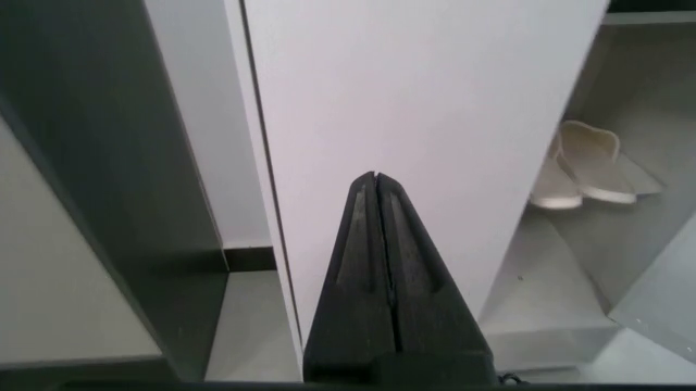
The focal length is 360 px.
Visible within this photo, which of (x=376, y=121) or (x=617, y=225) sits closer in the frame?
(x=376, y=121)

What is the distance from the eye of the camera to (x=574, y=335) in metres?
0.582

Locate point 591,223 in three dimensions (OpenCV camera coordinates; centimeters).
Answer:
(40.3, 3.7, 58.6)

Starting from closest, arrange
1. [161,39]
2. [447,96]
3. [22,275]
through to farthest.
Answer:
[447,96], [22,275], [161,39]

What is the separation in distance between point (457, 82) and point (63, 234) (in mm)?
391

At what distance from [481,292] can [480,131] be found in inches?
9.09

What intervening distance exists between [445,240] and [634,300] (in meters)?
0.334

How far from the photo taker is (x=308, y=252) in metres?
0.383

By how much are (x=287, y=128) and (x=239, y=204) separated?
1.455 feet

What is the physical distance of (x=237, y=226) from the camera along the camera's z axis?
2.410 ft

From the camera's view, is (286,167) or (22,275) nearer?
(286,167)

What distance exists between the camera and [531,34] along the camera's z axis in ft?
0.819

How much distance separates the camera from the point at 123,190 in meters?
0.420

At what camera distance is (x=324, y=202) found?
34.0 centimetres

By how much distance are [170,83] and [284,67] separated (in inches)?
14.50

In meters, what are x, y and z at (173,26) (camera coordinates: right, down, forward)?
(-0.234, -0.239, 0.496)

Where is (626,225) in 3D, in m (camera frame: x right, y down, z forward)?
(0.401, 0.035, 0.510)

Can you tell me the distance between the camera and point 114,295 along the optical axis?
42.4 cm

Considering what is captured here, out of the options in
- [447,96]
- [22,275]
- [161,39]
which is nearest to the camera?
[447,96]

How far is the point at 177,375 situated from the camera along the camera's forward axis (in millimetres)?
550

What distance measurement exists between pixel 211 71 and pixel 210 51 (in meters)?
0.028

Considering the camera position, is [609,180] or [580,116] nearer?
[609,180]

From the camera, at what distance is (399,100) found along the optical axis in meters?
0.278
